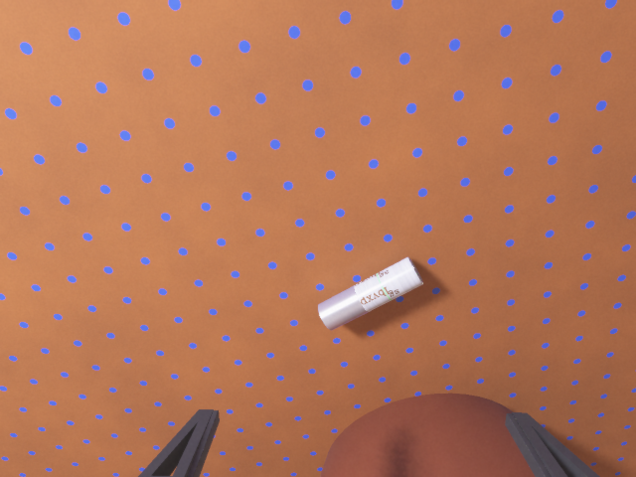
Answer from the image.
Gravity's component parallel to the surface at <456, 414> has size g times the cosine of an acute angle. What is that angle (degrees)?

19 deg

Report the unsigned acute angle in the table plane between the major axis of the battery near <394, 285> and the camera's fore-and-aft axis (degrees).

62 deg

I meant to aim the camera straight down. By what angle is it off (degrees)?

30 deg

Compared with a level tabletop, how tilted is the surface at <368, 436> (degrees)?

71 deg

